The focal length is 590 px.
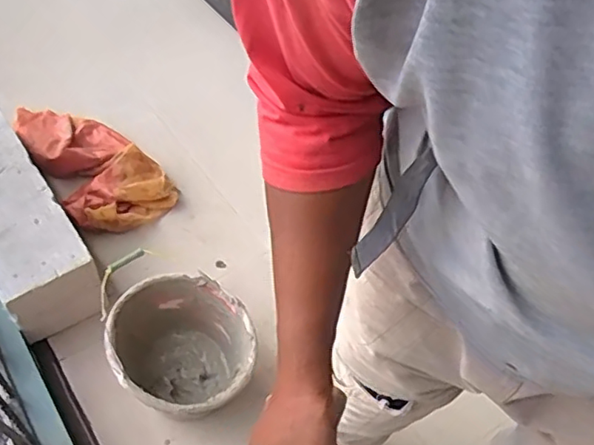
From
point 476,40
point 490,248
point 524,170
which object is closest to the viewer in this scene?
point 476,40

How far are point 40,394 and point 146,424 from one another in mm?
226

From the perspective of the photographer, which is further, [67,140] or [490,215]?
[67,140]

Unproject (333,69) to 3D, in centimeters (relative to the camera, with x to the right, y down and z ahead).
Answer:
(2.0, -9.1, 36.9)

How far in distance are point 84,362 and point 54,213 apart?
0.334 meters

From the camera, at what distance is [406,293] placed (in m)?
0.563

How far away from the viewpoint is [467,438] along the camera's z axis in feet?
3.926

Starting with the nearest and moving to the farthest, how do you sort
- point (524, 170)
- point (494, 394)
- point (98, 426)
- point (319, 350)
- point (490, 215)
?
point (524, 170) < point (490, 215) < point (319, 350) < point (494, 394) < point (98, 426)

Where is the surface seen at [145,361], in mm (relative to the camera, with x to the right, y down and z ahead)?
(-320, 292, 1202)

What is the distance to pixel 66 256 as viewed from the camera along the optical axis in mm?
1167

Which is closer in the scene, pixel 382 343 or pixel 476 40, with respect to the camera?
pixel 476 40

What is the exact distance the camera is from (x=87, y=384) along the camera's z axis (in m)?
1.206

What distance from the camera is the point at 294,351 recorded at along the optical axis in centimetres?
48.3

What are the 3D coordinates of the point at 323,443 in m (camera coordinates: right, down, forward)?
(0.020, 0.173, 0.462)

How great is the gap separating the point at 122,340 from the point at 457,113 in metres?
0.990

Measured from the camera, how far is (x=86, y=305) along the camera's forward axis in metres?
1.259

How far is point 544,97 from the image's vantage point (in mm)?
234

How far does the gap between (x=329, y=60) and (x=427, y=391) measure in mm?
418

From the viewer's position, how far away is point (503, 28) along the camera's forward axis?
227mm

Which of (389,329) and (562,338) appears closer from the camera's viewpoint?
(562,338)

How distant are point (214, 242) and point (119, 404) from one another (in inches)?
18.41

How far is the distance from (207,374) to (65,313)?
0.344 metres

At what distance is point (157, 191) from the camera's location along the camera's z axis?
4.993ft
